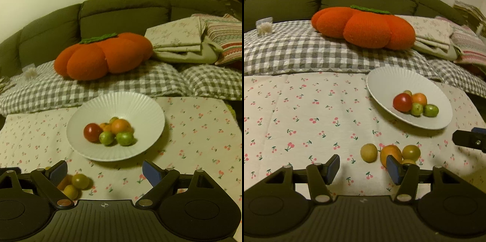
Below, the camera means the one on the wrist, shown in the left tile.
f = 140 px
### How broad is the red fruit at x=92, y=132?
3.5 cm

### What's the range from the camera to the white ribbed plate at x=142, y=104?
32.2 cm

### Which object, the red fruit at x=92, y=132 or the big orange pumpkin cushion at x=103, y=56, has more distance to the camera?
the big orange pumpkin cushion

